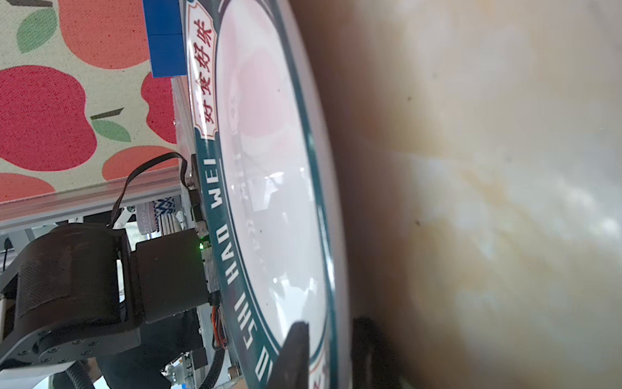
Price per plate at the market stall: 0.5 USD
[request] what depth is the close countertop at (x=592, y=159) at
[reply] around 3.9 cm
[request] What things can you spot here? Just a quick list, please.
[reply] Plate, marbled surface, black robotic hardware, cables, apple-patterned covering, blue object
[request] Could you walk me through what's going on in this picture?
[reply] A white plate with a dark green rim, printed with Chinese characters and Latin letters, is seen very close up against a glossy beige, marbled surface. Black robotic hardware with cables is visible at the lower left, and a cloth or covering with red and orange apples fills the upper left. The view appears tilted on its side.
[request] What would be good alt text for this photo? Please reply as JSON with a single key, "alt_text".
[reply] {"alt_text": "Sideways close-up of a green-rimmed white plate on a beige marbled surface, with black robotic hardware and an apple-patterned covering to the left"}
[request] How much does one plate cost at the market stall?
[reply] 0.5 USD
